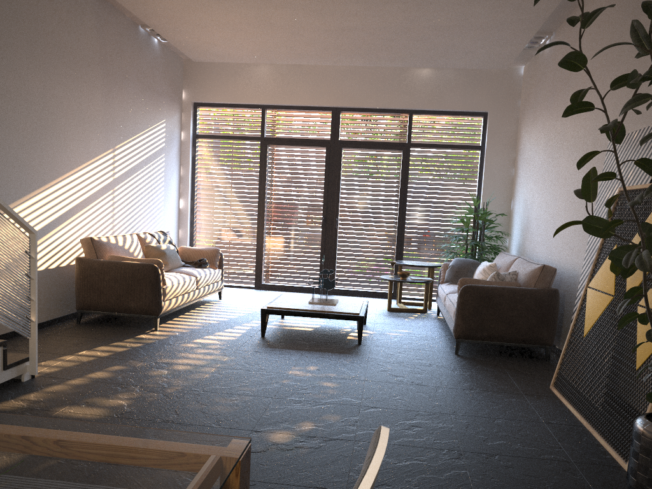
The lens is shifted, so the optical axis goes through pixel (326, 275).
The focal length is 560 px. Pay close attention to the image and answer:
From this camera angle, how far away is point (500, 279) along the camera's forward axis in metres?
5.53

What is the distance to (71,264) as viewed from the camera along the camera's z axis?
6.05 meters

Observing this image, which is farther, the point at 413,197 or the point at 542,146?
the point at 413,197

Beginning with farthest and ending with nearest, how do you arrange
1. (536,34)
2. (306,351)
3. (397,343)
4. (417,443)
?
1. (536,34)
2. (397,343)
3. (306,351)
4. (417,443)

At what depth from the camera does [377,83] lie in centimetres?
847

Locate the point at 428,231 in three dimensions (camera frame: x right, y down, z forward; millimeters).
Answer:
(1602, -687, 8782)

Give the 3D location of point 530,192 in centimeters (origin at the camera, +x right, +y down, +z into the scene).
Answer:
(265, -107, 730)

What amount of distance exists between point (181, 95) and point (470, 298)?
5859 millimetres

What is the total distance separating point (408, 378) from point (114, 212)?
14.2ft

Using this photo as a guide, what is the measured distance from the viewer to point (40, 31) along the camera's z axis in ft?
17.3

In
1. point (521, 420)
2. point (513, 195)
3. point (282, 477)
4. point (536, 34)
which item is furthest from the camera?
point (513, 195)

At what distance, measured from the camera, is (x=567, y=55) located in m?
2.95

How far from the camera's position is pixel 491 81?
8279mm

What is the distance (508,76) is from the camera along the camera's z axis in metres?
8.25

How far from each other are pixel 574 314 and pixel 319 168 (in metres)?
5.03

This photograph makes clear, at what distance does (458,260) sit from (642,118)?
10.7 ft

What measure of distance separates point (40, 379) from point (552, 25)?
632 cm

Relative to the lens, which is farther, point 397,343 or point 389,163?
point 389,163

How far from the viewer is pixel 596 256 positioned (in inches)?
170

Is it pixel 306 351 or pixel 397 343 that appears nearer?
pixel 306 351

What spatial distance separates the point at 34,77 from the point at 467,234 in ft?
17.7

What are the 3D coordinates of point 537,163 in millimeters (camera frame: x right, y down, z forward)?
(2648, -1408, 7074)

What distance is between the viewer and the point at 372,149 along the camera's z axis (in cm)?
875
